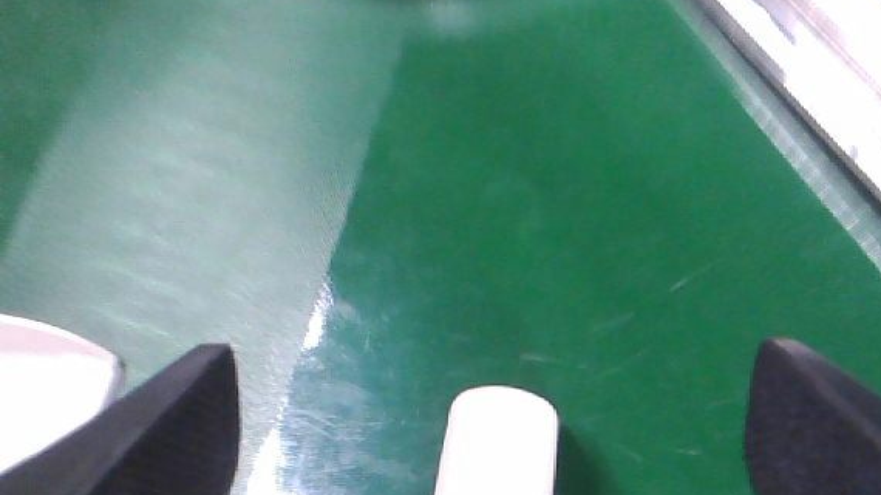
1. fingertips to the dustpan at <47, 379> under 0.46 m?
Yes.
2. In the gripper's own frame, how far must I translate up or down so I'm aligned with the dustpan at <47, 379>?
Down by 0.118 m.
